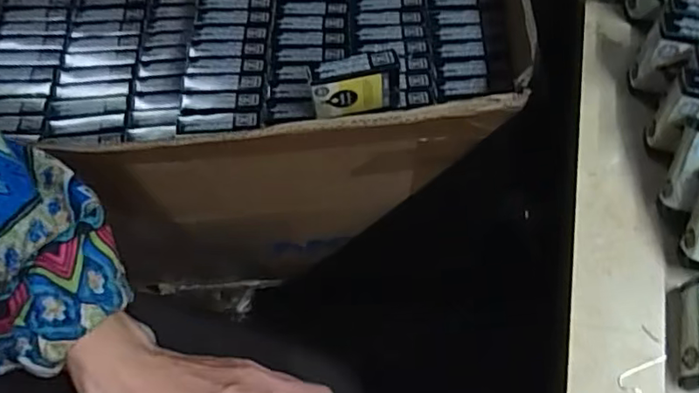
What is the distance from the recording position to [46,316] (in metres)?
0.333

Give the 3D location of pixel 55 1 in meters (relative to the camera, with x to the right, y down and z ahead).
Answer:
(-0.303, -0.206, 0.624)

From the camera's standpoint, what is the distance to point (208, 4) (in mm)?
552

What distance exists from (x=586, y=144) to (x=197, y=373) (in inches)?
10.65

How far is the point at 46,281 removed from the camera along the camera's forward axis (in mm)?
332

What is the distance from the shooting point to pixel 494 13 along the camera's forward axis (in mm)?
517

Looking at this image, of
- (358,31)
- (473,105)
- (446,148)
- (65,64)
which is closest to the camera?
(473,105)

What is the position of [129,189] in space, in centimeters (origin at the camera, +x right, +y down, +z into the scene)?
(-17.6, -0.8, 49.1)

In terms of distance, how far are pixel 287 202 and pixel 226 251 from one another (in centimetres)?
20.1

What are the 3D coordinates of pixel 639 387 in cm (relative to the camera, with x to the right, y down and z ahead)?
(14.8, 9.7, 28.6)

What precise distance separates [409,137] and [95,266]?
225mm

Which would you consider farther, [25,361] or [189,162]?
[189,162]

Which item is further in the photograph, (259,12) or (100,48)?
(100,48)

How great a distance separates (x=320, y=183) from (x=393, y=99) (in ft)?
0.320

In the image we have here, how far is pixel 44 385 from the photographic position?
364mm

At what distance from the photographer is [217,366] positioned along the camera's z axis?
0.363 metres

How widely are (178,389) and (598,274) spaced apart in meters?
0.244

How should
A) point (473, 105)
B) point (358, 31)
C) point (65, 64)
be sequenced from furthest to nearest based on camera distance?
1. point (65, 64)
2. point (358, 31)
3. point (473, 105)

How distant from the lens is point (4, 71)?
60.2 centimetres

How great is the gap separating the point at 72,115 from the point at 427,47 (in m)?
0.353

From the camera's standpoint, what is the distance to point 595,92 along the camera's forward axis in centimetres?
35.9

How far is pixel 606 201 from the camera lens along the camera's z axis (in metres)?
0.328

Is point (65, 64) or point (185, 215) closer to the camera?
point (185, 215)
